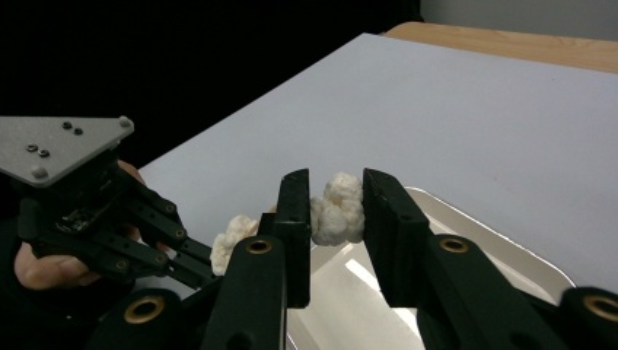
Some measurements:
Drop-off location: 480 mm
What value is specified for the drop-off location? The drop-off location is specified as 480 mm.
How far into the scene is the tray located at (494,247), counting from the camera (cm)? In this image, the depth of the tray located at (494,247) is roughly 21.2 centimeters.
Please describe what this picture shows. The picture shows a gripper's dark jaws at a lumpy whitish item above a shallow tray, with a hand and another gripper-like device to the left.
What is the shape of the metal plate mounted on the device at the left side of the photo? The plate is flat and angular, with straight edges.
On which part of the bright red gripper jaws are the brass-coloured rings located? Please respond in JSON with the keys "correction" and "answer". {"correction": "The gripper jaws are black, not bright red.", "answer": "The brass-coloured rings are set into the upper surfaces of the gripper's arms."}
